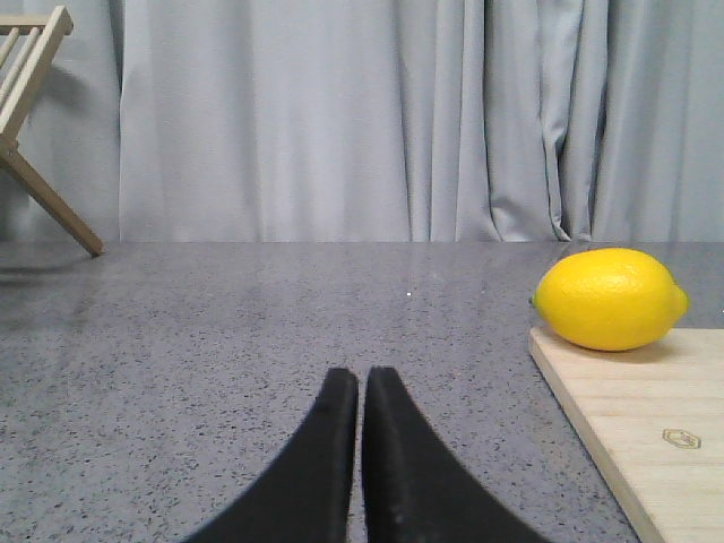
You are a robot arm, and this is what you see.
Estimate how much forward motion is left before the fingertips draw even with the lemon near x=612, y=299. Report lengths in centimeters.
21 centimeters
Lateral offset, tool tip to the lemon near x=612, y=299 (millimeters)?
right by 153 millimeters
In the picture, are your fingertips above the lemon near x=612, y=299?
no
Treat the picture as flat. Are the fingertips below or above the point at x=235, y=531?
above
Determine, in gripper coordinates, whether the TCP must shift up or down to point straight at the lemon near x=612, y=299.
down
